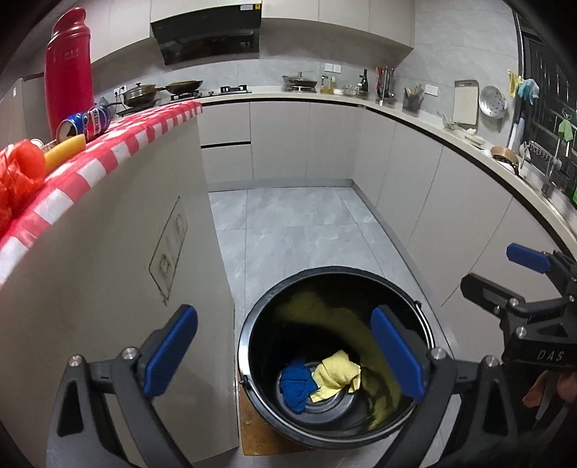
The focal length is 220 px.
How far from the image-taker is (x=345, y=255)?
127.4 cm

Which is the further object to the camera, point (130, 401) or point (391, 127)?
point (391, 127)

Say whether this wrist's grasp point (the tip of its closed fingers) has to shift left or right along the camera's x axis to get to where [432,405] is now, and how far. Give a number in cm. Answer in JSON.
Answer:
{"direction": "right", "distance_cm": 4.6}

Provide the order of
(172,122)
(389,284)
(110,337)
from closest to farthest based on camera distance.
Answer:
(110,337), (389,284), (172,122)

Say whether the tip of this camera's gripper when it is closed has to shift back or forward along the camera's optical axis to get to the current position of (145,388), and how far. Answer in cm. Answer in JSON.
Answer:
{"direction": "back", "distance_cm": 7.6}

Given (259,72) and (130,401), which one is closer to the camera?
(130,401)

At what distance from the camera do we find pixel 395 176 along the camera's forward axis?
1190 mm

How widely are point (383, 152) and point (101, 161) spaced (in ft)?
4.913

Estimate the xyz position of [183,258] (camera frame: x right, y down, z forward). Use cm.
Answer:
(-18.9, 2.5, 39.5)

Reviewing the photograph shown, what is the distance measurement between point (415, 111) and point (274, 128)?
1235mm

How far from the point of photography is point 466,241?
69.5cm

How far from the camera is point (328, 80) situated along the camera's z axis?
5.083 feet

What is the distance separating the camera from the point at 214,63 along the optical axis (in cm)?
142.2

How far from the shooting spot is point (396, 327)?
87 mm

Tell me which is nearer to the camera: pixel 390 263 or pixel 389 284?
pixel 389 284

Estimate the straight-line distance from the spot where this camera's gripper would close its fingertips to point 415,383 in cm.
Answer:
8.9

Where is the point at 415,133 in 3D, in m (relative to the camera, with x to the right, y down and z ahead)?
(0.718, -0.598, 0.903)

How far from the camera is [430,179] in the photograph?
0.881 meters

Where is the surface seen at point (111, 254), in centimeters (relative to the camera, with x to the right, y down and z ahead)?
(-16.6, 0.9, 16.8)

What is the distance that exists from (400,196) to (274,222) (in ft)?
2.767

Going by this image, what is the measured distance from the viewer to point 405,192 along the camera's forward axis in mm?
1111

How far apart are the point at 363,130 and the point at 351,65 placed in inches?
33.93

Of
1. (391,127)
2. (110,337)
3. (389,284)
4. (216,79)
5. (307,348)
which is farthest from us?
(216,79)

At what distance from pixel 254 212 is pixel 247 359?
1412 mm

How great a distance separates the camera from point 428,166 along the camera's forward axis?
0.874m

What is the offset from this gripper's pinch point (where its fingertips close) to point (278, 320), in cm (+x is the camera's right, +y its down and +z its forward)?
(-0.3, 7.6, 18.2)

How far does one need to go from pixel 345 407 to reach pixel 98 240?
18.53 inches
